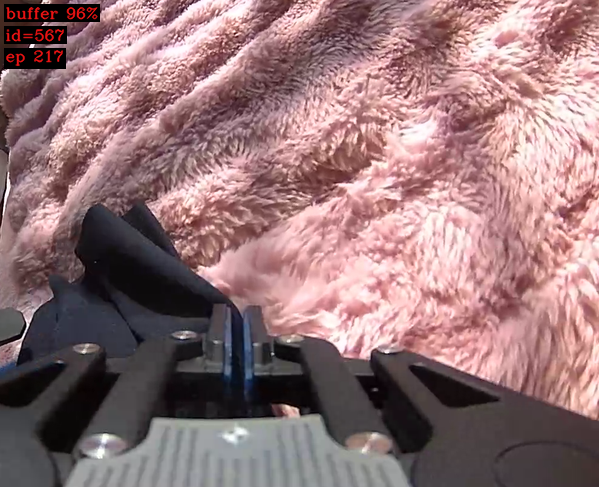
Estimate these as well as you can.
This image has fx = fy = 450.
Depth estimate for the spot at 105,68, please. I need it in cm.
36.0 cm.

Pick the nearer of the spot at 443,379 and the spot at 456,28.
The spot at 443,379.

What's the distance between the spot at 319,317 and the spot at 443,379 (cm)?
9.5 cm.

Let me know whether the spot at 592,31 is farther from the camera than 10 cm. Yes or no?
Yes.

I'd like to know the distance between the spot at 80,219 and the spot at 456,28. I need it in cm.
25.4 cm.

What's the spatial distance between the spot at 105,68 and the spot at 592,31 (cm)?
37.8 cm.

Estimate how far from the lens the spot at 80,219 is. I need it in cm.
26.1 cm.

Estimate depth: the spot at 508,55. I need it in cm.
19.4 cm.

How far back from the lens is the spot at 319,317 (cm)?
17.4 cm.

